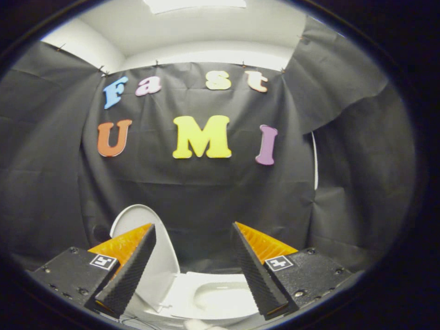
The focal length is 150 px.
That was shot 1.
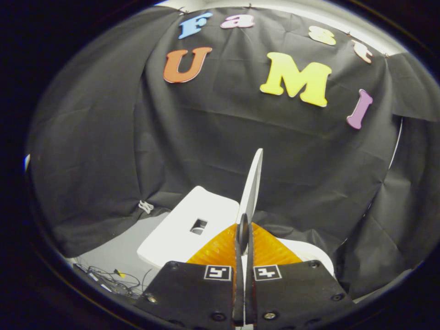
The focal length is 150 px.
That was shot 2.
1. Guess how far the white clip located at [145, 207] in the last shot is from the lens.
about 128.4 cm
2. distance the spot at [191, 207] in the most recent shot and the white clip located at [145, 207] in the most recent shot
about 112.3 cm
